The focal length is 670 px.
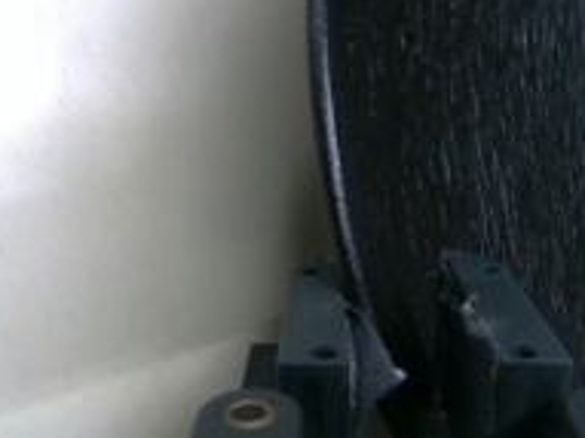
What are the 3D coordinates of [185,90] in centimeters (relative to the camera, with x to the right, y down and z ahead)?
(-2.0, -2.4, 13.0)

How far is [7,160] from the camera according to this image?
0.105m

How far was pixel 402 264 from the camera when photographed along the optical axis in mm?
125

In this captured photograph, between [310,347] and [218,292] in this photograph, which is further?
[218,292]

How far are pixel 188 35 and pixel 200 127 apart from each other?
19 mm

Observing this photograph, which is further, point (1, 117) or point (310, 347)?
point (1, 117)

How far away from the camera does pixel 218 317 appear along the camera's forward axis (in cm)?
12.1

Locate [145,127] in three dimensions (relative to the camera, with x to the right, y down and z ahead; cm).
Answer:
(-2.6, -1.6, 12.2)

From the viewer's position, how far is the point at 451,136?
6.59 inches

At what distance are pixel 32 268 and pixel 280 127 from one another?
62 mm

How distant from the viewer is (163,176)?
121 millimetres

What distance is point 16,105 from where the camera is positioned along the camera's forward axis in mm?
109

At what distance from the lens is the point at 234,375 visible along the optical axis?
0.395ft

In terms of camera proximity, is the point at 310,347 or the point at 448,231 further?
the point at 448,231

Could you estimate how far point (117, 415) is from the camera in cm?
10.5

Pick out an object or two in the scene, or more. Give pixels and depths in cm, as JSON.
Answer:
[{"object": "plate", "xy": [503, 127], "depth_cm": 18.6}]
